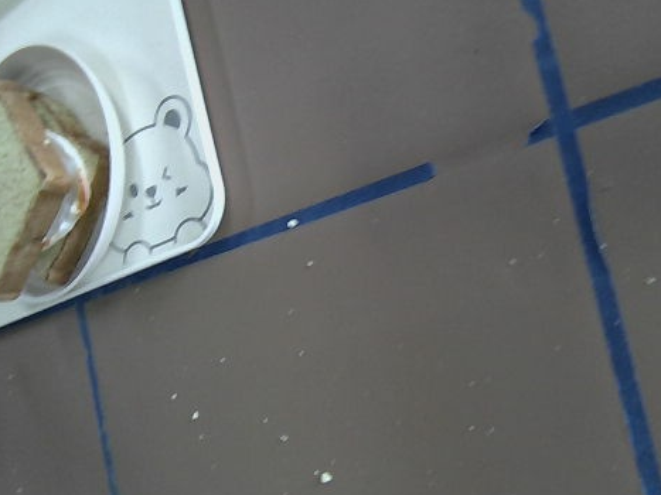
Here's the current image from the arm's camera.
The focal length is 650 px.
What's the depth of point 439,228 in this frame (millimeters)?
360 mm

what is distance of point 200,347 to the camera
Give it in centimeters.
46 cm

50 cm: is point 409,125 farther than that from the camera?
nope

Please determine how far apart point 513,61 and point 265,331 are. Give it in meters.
0.22 m

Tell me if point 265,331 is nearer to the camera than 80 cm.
yep

